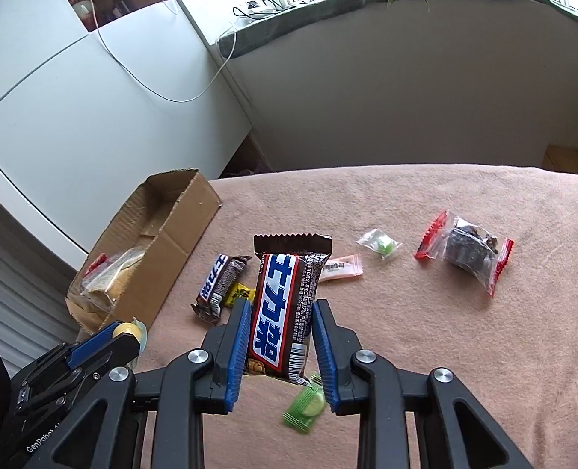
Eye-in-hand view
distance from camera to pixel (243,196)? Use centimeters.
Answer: About 35.8 centimeters.
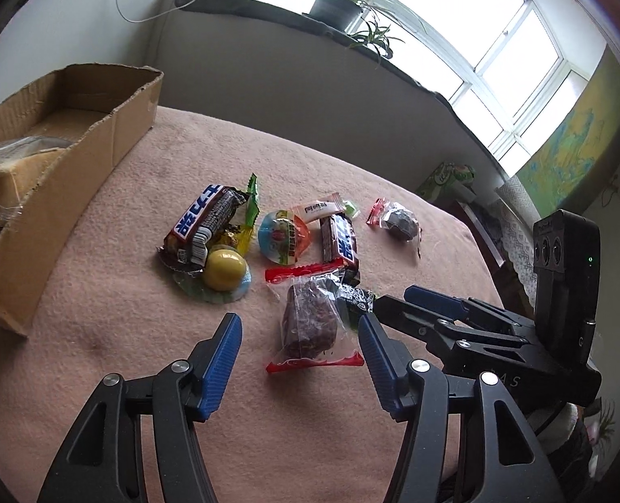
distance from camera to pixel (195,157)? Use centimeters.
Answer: About 21.0 centimeters.
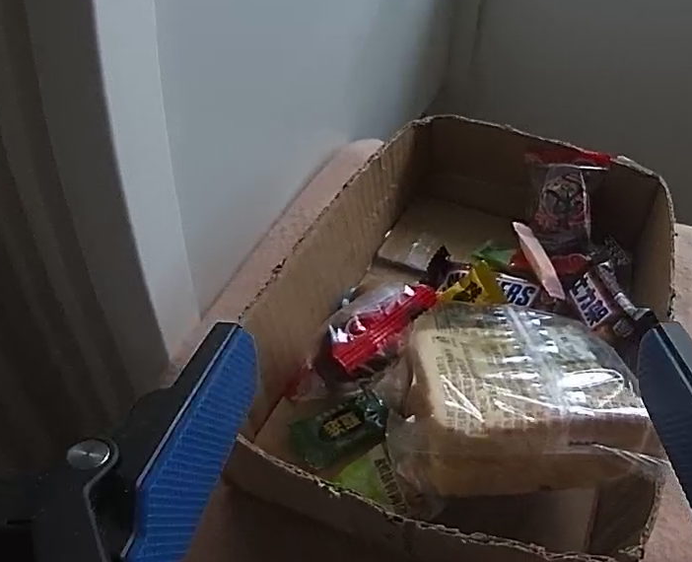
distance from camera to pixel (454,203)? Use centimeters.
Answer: About 40.5 centimeters.
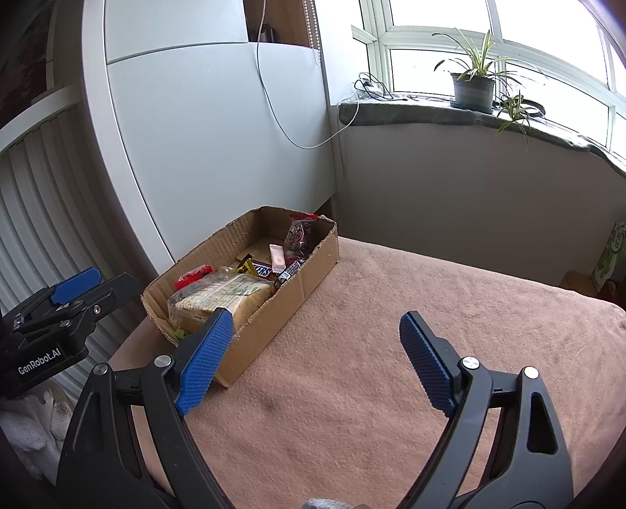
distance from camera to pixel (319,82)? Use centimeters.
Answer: About 62.2 centimeters.
